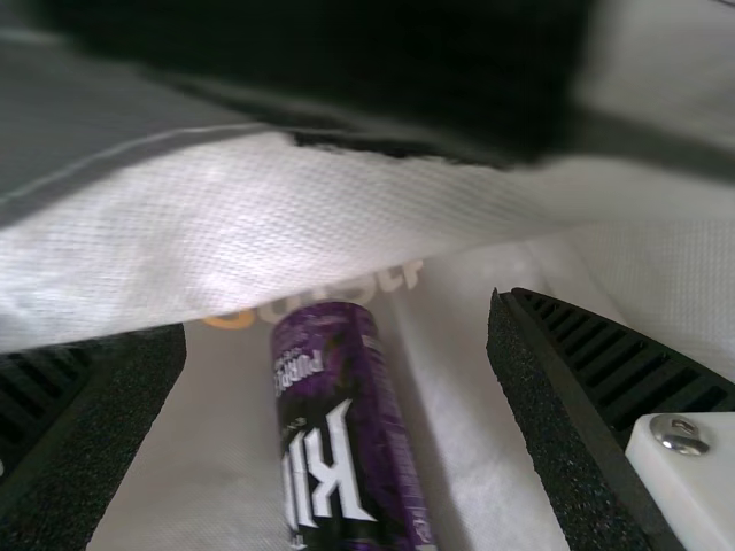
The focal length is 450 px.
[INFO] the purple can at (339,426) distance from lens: 17.8 cm
